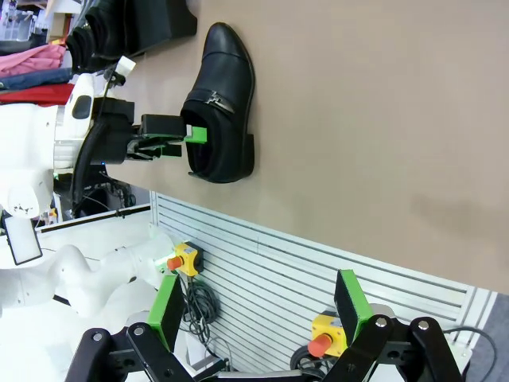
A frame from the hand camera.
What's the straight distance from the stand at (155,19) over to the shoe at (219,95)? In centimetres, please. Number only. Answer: 26.0
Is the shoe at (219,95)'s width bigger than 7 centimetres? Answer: Yes.
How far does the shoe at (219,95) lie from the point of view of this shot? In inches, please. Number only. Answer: 15.9
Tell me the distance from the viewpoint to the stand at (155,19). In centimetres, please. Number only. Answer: 47.6
